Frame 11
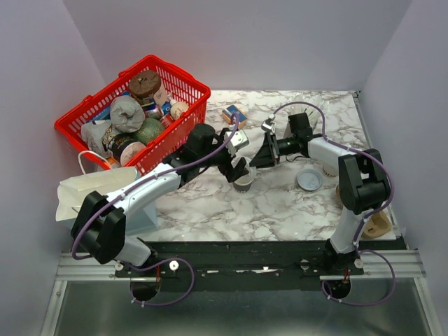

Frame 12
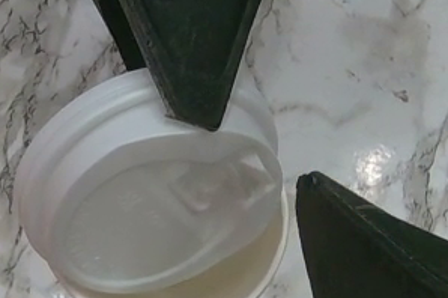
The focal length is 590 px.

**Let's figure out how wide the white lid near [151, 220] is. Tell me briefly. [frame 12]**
8.5 centimeters wide.

